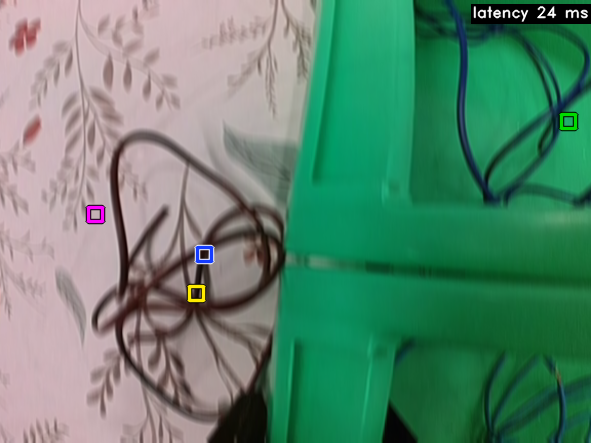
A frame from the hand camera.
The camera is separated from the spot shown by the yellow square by 0.101 metres.
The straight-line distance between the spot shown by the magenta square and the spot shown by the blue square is 0.039 metres.
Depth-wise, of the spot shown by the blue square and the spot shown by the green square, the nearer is the spot shown by the blue square.
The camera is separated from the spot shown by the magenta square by 0.099 metres.
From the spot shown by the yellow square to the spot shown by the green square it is 0.172 metres.
